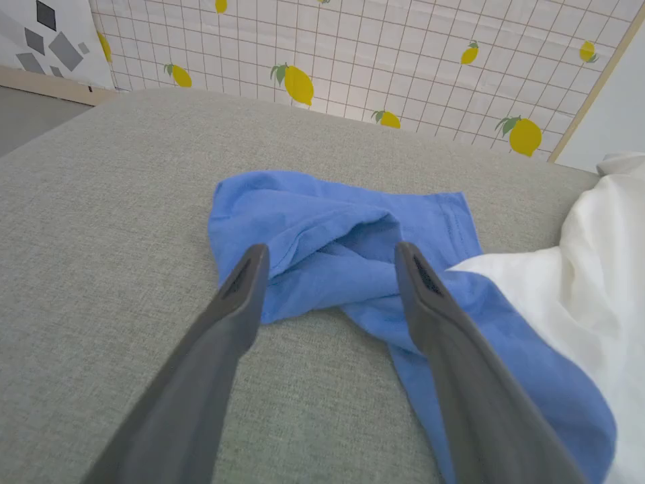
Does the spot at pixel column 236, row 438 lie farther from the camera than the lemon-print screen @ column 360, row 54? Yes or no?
No
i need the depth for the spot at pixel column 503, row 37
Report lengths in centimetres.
69.0
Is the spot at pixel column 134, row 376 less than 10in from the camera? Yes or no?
Yes
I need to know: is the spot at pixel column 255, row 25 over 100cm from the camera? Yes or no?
No
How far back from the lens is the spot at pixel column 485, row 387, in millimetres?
65
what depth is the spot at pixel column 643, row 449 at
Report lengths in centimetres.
14.2
